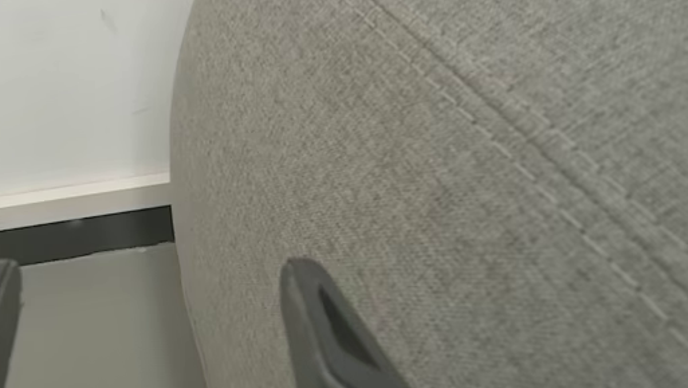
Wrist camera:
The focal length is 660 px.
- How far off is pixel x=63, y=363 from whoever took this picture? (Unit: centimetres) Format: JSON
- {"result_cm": 43.4}
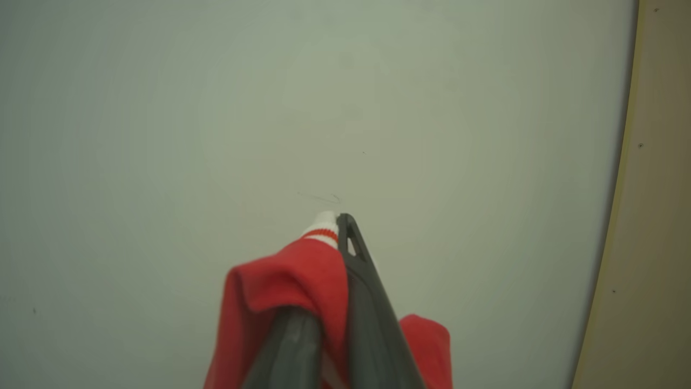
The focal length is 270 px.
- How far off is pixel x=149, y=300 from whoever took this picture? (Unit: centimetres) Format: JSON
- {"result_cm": 40.9}
